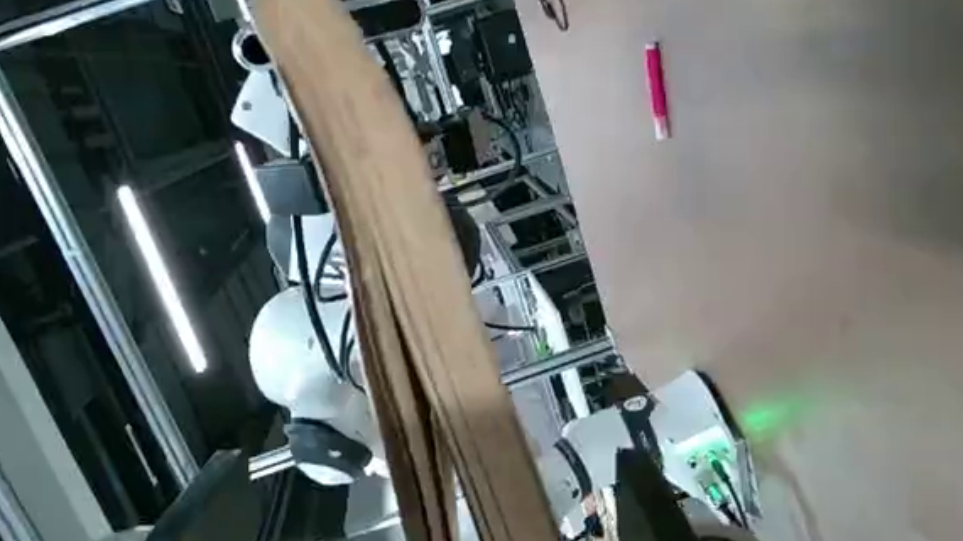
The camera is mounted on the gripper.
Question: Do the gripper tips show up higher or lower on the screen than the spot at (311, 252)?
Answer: lower

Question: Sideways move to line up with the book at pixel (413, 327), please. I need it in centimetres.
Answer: left by 0.3

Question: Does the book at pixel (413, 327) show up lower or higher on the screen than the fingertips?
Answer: higher

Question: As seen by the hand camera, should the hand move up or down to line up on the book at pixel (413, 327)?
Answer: up

